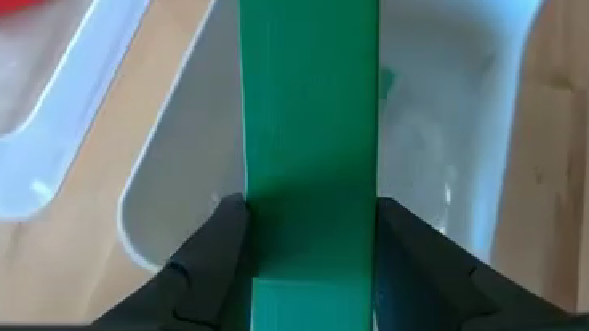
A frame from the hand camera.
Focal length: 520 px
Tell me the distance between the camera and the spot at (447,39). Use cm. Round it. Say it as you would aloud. thirty centimetres
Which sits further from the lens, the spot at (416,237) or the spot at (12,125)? the spot at (12,125)
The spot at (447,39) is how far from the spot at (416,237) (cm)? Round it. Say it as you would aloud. twenty-four centimetres
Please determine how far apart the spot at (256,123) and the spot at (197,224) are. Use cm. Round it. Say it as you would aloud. seventeen centimetres
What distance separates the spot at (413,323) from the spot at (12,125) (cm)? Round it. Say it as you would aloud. twenty-eight centimetres
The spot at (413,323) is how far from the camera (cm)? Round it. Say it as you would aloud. eight centimetres
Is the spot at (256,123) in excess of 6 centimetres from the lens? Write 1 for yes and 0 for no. 1
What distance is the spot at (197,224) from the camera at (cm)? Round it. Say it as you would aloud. twenty-six centimetres
